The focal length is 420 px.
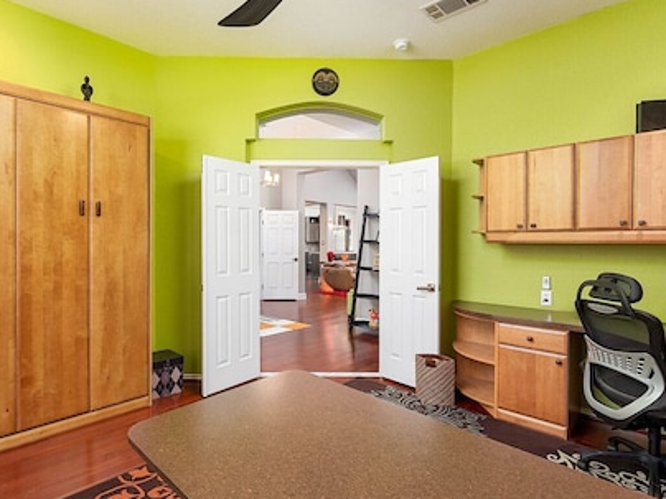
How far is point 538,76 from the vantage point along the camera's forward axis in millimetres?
3638

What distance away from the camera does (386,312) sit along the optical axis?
13.4 feet

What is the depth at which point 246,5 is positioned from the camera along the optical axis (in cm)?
209

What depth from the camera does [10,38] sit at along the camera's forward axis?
9.59 feet

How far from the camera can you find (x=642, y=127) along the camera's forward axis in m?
2.92

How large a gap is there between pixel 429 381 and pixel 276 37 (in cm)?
318

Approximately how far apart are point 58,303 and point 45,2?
7.28 ft

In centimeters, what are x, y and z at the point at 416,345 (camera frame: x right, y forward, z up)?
(75, 387, -88)

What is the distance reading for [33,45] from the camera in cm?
304

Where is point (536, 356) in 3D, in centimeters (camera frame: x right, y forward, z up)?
(141, 301, -75)

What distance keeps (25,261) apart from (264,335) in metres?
3.70

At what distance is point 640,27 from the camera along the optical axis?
3.16 metres

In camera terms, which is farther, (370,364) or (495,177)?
(370,364)

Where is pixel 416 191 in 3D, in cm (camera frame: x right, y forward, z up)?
(75, 388, 53)

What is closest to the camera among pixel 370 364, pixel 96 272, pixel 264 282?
pixel 96 272

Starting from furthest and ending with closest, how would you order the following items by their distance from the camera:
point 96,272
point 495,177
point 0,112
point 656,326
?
point 495,177 > point 96,272 > point 0,112 > point 656,326

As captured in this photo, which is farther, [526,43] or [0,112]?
[526,43]

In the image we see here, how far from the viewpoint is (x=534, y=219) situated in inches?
131

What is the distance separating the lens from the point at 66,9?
3045mm

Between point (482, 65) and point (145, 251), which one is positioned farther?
point (482, 65)

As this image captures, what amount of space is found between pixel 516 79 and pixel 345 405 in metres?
3.57

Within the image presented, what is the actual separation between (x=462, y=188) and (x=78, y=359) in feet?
11.8

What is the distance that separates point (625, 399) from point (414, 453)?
197 cm
